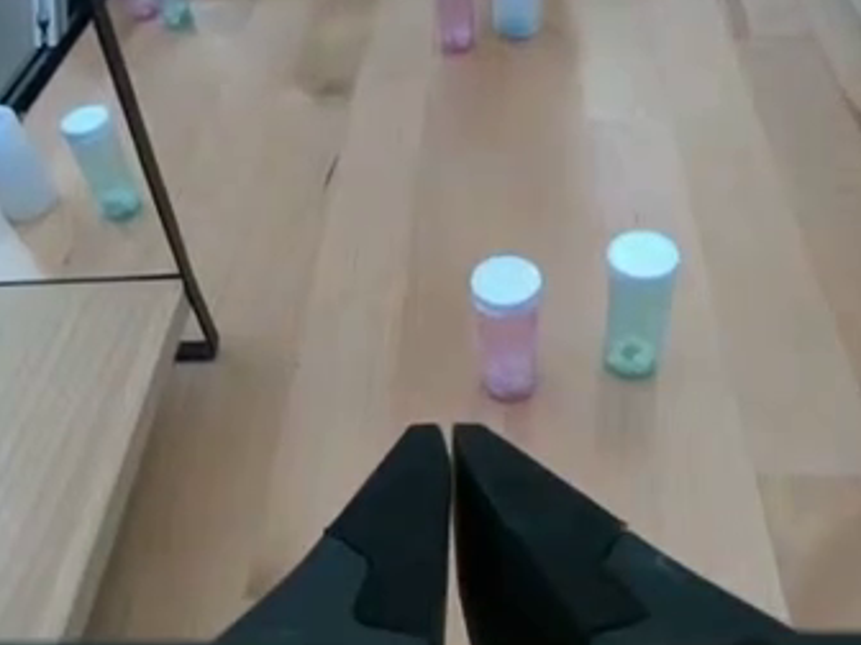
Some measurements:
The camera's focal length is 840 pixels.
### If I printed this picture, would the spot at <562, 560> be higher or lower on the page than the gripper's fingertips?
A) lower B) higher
A)

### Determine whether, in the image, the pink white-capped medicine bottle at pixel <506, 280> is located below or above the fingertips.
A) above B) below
A)

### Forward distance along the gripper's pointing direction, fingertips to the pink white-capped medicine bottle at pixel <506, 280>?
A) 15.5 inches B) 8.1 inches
B)

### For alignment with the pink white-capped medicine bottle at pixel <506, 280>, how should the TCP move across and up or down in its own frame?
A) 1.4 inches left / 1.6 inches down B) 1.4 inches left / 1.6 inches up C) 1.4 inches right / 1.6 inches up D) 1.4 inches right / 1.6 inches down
D)

